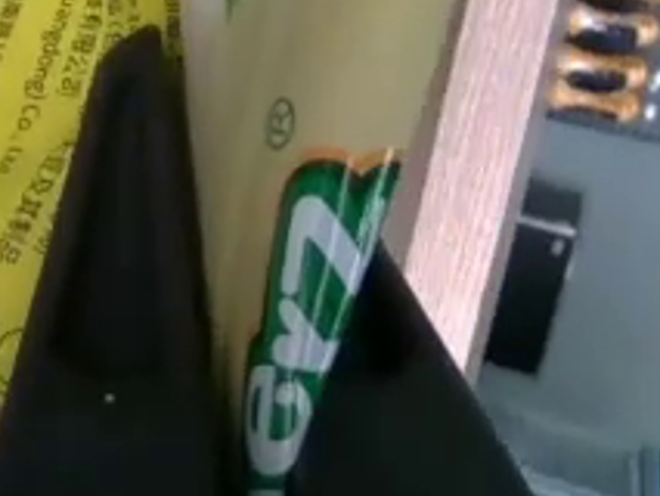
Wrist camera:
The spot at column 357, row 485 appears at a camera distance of 7.8 centimeters.
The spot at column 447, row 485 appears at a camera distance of 7.8 centimeters.
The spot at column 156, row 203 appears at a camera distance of 8.5 centimeters.
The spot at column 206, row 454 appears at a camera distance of 7.4 centimeters.
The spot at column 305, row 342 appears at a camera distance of 7.3 centimeters.
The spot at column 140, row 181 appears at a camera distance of 8.7 centimeters.
